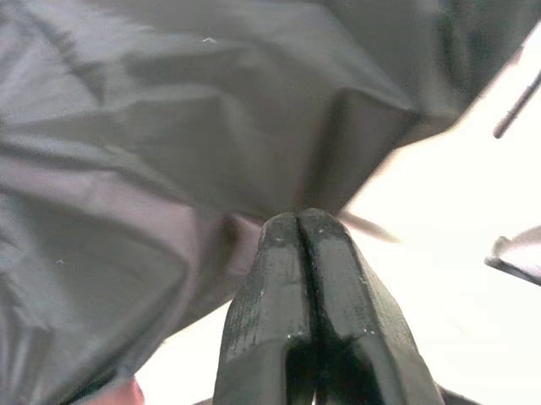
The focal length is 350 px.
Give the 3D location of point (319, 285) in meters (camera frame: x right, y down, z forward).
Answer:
(0.009, 0.016, 0.066)

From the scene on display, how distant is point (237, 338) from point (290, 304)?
1.1cm

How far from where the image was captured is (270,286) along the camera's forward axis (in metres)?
0.062

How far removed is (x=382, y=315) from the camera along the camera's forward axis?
5.8 cm

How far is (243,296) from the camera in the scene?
0.065 metres

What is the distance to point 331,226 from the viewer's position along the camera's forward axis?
76 mm

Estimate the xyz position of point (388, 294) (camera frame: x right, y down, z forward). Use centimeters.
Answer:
(2.1, 1.7, 6.4)

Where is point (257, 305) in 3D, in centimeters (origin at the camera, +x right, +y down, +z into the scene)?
(-0.3, 1.8, 6.0)

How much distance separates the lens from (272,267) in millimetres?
65

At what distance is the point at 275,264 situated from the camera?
66 mm

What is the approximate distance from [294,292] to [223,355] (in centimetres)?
1.6

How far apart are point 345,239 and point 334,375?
2.6 centimetres

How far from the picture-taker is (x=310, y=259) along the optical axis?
72 mm

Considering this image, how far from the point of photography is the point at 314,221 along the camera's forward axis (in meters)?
0.079

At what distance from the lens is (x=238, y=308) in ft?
0.209
